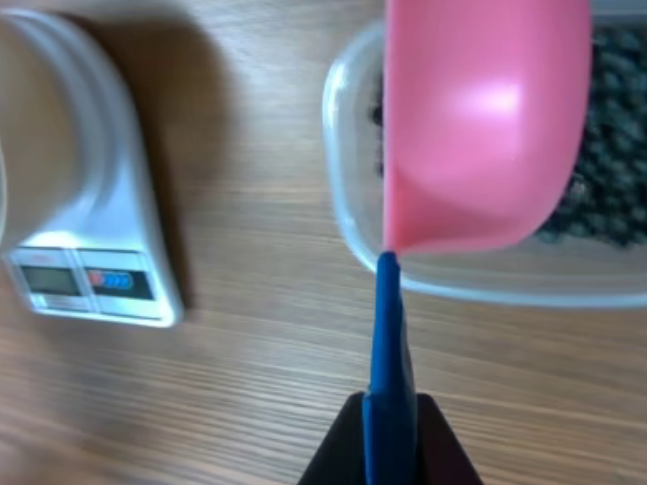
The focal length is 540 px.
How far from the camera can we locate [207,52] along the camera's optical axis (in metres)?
0.33

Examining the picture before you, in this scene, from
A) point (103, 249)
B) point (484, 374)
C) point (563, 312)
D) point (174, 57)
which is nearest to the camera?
point (563, 312)

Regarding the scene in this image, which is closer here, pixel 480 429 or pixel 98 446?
pixel 480 429

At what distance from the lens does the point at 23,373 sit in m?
0.55

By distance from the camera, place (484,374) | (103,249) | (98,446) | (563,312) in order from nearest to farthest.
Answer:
(563,312) < (484,374) < (103,249) < (98,446)

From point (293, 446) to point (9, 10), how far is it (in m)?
0.35

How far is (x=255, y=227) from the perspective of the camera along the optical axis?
35.7cm

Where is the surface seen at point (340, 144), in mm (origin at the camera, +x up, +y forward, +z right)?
(42, 230, 8)

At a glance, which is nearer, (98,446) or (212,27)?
(212,27)

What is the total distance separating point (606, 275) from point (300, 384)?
0.24m

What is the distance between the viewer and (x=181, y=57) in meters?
0.34

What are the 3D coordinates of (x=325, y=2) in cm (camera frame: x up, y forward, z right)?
(12.9, 28.6, 0.1)

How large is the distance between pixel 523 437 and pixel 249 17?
0.967 ft

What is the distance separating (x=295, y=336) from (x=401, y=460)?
305mm

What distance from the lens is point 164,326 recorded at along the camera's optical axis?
0.41 m

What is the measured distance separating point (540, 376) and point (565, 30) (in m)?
0.25

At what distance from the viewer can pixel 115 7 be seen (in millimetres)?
355

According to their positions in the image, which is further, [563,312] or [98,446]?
[98,446]

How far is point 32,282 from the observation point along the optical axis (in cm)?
45.7

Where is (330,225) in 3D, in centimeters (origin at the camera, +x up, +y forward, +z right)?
(1.0, 32.9, 0.5)

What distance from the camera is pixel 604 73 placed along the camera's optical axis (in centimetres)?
19.6

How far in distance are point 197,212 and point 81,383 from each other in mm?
231

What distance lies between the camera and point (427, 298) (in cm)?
31.3
